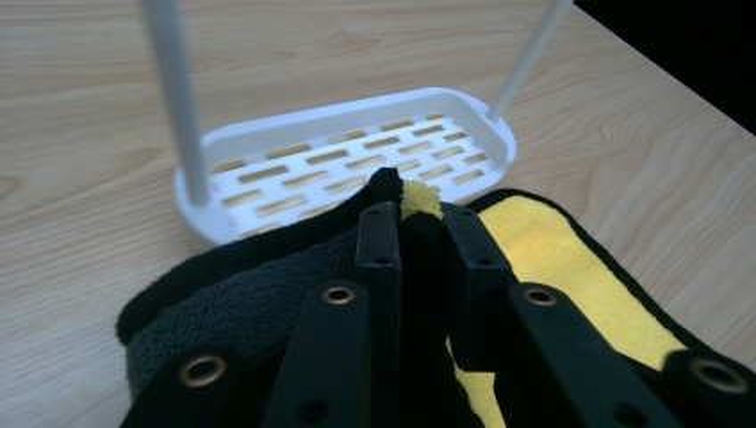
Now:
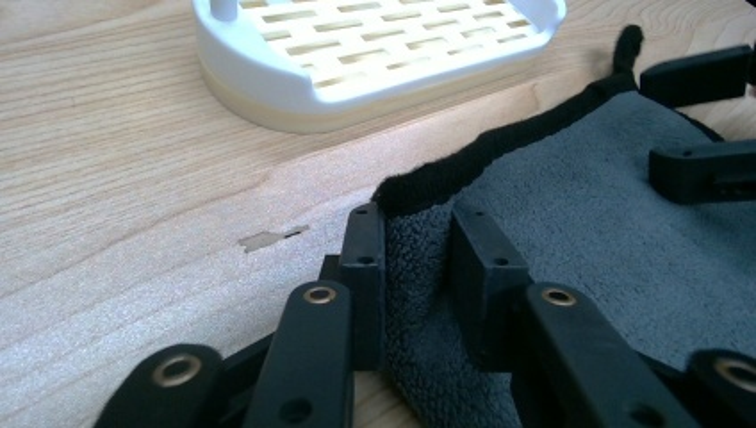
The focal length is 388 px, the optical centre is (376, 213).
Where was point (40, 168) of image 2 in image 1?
[35, 337]
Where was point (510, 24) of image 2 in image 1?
[468, 159]
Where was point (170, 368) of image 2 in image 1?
on the gripper
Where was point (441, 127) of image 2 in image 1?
hidden
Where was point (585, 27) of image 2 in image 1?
[547, 146]
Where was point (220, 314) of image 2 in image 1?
out of view
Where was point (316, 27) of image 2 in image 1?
[285, 183]
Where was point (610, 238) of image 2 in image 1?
hidden
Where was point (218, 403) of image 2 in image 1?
on the gripper
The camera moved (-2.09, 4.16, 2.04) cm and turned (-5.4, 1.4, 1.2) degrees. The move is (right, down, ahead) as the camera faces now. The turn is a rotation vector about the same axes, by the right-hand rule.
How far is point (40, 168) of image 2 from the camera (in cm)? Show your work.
In image 1: (35, 337)
Lens distortion: small
Without the rotation = (35, 337) rotated by (5.4, -1.4, -1.2) degrees = (29, 307)
Shift in y = 307 − 168 = 139 px
Pixels from centre = 307 − 213 = 94 px
Depth = (focal length × move down − pixels from centre × move ahead) ÷ shift = (388 × 4.16 − 94 × 2.04) ÷ 139 = (1614.08 − 191.76) ÷ 139 = 1422.32 ÷ 139 = 10.2 cm
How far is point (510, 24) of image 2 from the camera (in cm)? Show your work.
In image 1: (468, 159)
Lens distortion: small
Without the rotation = (468, 159) rotated by (5.4, -1.4, -1.2) degrees = (458, 120)
Shift in y = 120 − 24 = 96 px
Pixels from centre = 120 − 213 = -93 px
Depth = (focal length × move down − pixels from centre × move ahead) ÷ shift = (388 × 4.16 − (-93) × 2.04) ÷ 96 = (1614.08 − (-189.72)) ÷ 96 = 1803.8 ÷ 96 = 18.8 cm
